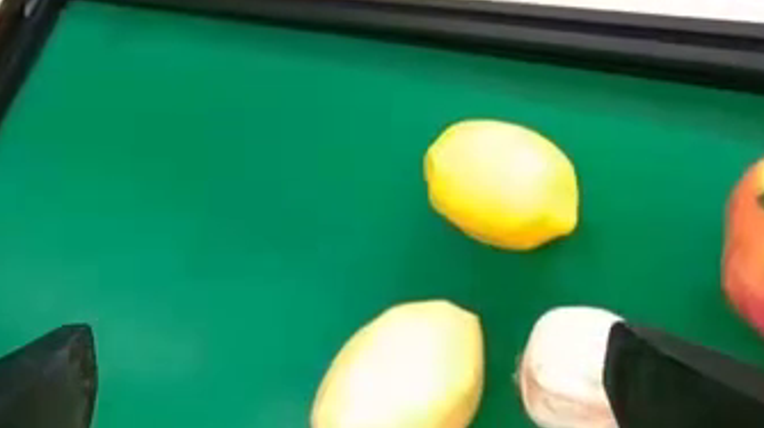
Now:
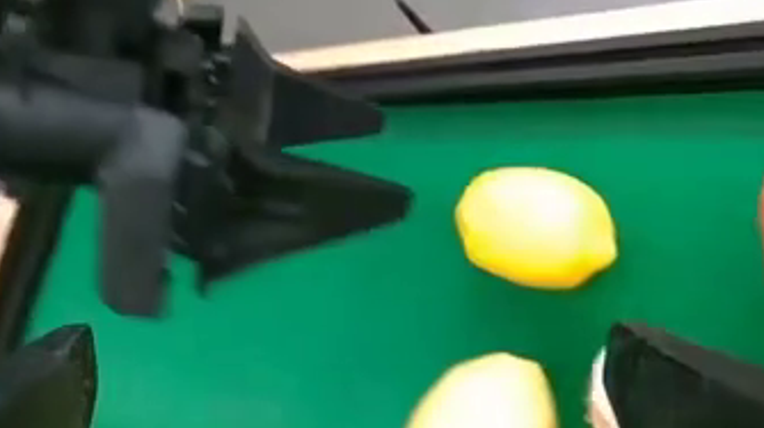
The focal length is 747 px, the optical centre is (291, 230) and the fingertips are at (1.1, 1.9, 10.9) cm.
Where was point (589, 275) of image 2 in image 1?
[544, 239]
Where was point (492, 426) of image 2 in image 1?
[421, 371]
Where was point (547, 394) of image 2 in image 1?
[479, 347]
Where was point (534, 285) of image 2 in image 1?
[488, 240]
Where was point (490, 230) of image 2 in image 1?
[457, 180]
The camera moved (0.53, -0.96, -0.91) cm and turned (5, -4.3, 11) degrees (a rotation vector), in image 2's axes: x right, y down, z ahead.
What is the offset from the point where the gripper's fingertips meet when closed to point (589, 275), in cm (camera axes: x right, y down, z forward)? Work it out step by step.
Match in image 1: (544, 239)
Lens distortion: small
With the camera's turn undone = (544, 239) rotated by (-5, 4.3, -11) degrees = (612, 250)
Disparity in y = 250 - 275 = -25 px
Pixels from centre = 250 - 230 = 20 px
Depth = (focal length * move down - pixels from centre * move ahead) / disparity = (747 * (-0.96) - 20 * (-0.91)) / (-25) = (-717.12 - (-18.2)) / (-25) = -698.92 / (-25) = 28.0 cm
Right of the camera = (x - centre x) * depth / focal length = (589 - 291) * 28.0 / 747 = 11.2 cm
Down from the camera = (y - centre y) * depth / focal length = (275 - 230) * 28.0 / 747 = 1.7 cm
From the fingertips = (right, down, depth) - fingertips = (11.2, 1.7, 28.0) - (1.1, 1.9, 10.9) = (10.1, -0.2, 17.1) cm
Between the fingers? no
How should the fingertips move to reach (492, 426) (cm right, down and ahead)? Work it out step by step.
Match in image 1: (421, 371)
Lens distortion: small
With the camera's turn undone = (421, 371) rotated by (-5, 4.3, -11) degrees = (514, 408)
Disparity in x = 514 - 492 = 22 px
Pixels from centre = 514 - 291 = 223 px
Depth = (focal length * move right - pixels from centre * move ahead) / disparity = (747 * 0.53 - 223 * (-0.91)) / 22 = (395.91 - (-202.93)) / 22 = 598.84 / 22 = 27.2 cm
Right of the camera = (x - centre x) * depth / focal length = (492 - 291) * 27.2 / 747 = 7.3 cm
Down from the camera = (y - centre y) * depth / focal length = (426 - 230) * 27.2 / 747 = 7.1 cm
From the fingertips = (right, down, depth) - fingertips = (7.3, 7.1, 27.2) - (1.1, 1.9, 10.9) = (6.2, 5.2, 16.3) cm
Between the fingers? no
